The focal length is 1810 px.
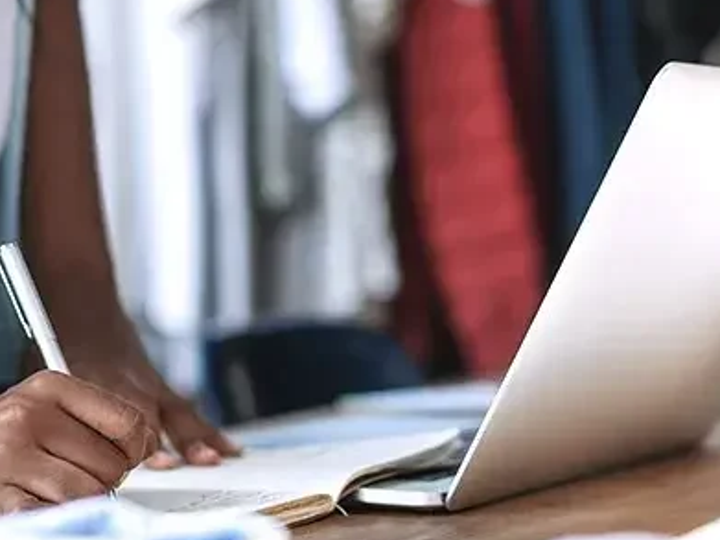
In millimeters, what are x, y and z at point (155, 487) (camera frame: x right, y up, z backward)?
(-95, -102, -839)

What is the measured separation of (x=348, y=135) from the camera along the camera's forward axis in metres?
2.58

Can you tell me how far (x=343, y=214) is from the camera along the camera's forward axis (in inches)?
101

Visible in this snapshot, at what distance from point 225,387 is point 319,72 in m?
1.05

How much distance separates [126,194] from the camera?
2.48 metres

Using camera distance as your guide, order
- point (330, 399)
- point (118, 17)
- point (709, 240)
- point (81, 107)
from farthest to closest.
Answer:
point (118, 17), point (330, 399), point (81, 107), point (709, 240)

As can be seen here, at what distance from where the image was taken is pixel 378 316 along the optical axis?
103 inches

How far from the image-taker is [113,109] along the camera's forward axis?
8.04 feet

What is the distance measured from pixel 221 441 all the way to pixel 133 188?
1532 millimetres

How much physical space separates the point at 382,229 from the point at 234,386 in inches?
43.1

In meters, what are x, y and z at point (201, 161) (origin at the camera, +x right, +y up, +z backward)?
(-0.22, 0.15, -2.47)

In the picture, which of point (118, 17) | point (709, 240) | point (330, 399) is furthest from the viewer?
point (118, 17)

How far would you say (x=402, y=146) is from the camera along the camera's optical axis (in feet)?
8.62

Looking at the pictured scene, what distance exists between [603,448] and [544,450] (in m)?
0.10

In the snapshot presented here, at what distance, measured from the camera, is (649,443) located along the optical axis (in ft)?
3.32

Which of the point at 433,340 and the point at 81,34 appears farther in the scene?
the point at 433,340

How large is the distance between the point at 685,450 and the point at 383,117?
158 centimetres

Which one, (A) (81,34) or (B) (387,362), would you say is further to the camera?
(B) (387,362)

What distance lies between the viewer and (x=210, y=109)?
249 centimetres

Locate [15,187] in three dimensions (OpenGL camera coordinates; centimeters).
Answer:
(-20, 5, -106)

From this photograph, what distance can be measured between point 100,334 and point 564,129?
1.67 metres

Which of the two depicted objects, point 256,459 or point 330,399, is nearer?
point 256,459

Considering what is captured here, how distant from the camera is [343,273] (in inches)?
100
